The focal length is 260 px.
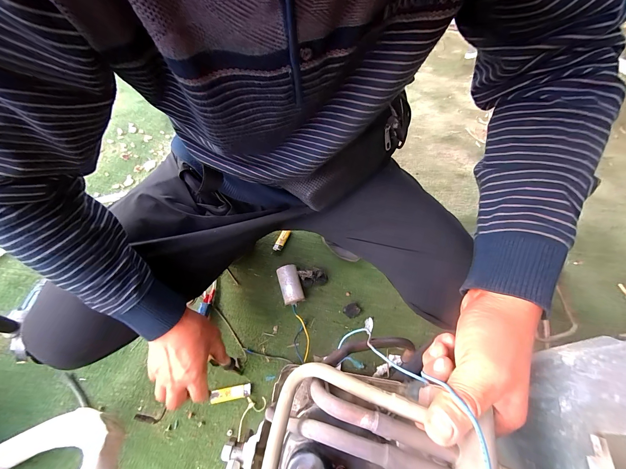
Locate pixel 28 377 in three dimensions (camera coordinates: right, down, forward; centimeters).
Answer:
(-60.9, 30.7, 56.8)

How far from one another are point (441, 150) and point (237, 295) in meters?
0.898

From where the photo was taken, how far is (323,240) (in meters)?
0.763

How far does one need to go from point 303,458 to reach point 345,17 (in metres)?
0.394

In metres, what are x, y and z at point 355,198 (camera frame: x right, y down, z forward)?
(0.077, -0.067, 0.487)

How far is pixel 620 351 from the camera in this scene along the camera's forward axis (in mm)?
173

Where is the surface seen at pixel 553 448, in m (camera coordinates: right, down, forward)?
(0.197, 0.176, 0.217)

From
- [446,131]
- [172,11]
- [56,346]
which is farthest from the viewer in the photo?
[446,131]

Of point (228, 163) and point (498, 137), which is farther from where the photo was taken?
point (228, 163)

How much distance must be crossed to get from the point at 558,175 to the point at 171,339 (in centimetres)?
47.3

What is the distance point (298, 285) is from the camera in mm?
641

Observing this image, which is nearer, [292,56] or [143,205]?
[292,56]

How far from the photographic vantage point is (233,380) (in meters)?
0.586

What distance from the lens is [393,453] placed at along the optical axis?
0.595 ft

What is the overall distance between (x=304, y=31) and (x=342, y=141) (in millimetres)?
128

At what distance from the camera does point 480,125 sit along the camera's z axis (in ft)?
3.680

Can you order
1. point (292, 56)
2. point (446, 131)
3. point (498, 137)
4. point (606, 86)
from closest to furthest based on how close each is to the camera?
1. point (292, 56)
2. point (606, 86)
3. point (498, 137)
4. point (446, 131)

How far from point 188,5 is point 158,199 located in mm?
293

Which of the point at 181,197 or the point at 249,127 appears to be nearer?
the point at 249,127

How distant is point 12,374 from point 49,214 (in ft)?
1.911

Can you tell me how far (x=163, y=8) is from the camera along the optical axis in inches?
6.66

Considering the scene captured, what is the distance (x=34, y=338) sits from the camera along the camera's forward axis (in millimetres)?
359

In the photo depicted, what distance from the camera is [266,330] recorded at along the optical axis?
2.083 feet
